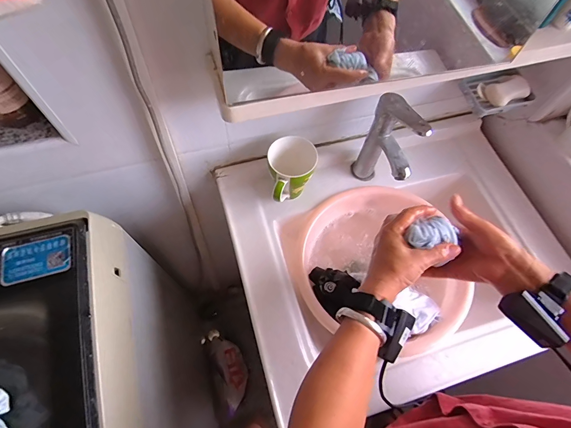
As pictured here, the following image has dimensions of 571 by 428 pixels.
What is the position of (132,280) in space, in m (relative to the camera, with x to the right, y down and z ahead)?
(-0.268, 0.117, 0.583)

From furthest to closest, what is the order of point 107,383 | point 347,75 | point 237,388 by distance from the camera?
1. point 237,388
2. point 347,75
3. point 107,383

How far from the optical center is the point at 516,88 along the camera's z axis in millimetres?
612

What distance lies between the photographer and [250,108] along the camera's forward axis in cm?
41.1

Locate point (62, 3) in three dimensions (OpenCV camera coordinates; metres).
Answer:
(-0.235, -0.221, 0.350)

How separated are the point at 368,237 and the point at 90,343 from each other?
50.3cm

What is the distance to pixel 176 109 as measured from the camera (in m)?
0.519

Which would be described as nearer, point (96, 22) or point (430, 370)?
point (96, 22)

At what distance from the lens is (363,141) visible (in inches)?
27.43

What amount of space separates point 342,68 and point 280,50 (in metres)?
0.126

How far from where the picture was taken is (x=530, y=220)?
0.683 metres

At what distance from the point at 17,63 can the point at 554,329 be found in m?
0.691

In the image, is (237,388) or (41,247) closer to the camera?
(41,247)

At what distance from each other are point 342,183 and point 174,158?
348 mm

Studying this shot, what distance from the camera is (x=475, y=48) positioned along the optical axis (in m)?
0.789

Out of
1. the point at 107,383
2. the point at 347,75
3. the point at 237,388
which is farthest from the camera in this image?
the point at 237,388

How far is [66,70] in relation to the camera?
16.11 inches

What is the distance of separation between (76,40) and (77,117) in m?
0.119

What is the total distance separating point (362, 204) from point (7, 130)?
24.99 inches

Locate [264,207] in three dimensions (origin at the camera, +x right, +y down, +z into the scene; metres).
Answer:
(-0.042, -0.014, 0.668)

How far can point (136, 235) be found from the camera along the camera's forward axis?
2.546ft

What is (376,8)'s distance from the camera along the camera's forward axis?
653mm

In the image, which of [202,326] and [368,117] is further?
[202,326]
